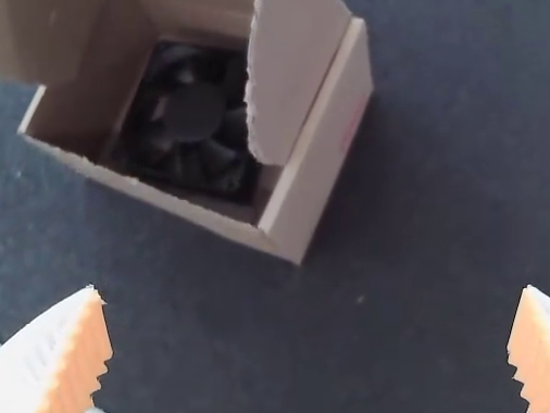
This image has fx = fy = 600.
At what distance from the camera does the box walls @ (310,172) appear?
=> 0.312 metres
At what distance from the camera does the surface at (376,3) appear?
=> 0.403 metres
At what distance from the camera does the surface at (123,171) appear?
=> 0.394 metres
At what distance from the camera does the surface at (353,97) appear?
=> 0.343 metres
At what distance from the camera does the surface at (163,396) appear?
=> 0.360 metres
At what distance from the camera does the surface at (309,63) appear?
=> 0.279 metres
